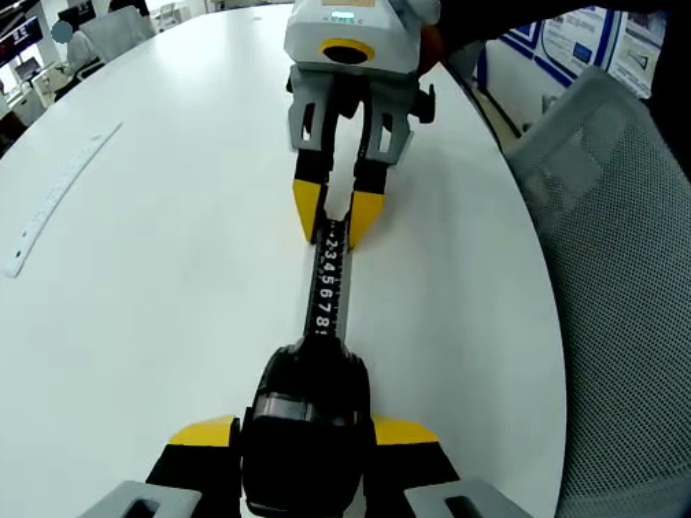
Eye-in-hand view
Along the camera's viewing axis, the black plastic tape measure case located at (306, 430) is 3.2 in out.
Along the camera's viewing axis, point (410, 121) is 13.6 in out.
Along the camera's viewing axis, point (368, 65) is 5.7 in out.
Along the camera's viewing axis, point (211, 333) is 7.0 in out.
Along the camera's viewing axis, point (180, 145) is 11.7 in out.
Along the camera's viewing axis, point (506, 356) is 7.3 in out.
